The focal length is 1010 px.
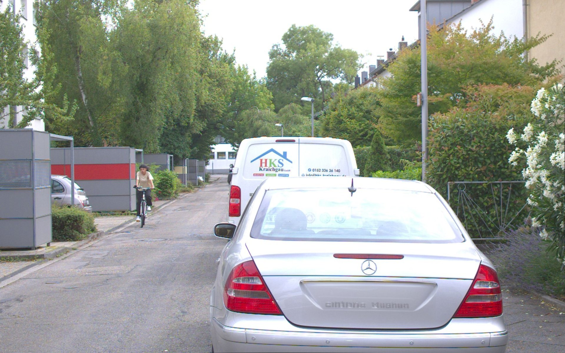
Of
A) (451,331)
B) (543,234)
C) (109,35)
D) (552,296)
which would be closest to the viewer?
(451,331)

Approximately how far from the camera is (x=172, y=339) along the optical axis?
8.94 meters

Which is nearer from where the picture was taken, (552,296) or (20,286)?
(552,296)

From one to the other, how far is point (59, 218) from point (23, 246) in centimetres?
161

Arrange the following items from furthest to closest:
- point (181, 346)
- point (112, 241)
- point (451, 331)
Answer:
point (112, 241) > point (181, 346) > point (451, 331)

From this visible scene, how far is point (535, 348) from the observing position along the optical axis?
315 inches

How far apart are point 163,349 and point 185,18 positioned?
40.7 meters

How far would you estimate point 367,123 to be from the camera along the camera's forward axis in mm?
34820

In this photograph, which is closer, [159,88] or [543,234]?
[543,234]

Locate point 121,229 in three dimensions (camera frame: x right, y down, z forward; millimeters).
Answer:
(-4238, 1488, 26760)

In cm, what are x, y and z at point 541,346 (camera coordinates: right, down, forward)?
(211, 139, 818)

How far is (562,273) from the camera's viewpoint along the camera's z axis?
10.8 m

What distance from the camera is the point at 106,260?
17170mm

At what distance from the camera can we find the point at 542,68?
19479 mm

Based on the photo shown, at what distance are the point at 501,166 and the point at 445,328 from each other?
993 centimetres

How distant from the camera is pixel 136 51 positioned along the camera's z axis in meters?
48.5

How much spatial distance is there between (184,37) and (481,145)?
114 ft

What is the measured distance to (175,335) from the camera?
9.14 meters

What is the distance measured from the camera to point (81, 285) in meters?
13.5

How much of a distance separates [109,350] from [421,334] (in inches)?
146

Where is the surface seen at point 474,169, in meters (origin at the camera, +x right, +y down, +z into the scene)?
(2.88, -0.05, 15.02)

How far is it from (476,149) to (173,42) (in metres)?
34.6

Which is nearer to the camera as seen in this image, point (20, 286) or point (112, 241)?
point (20, 286)
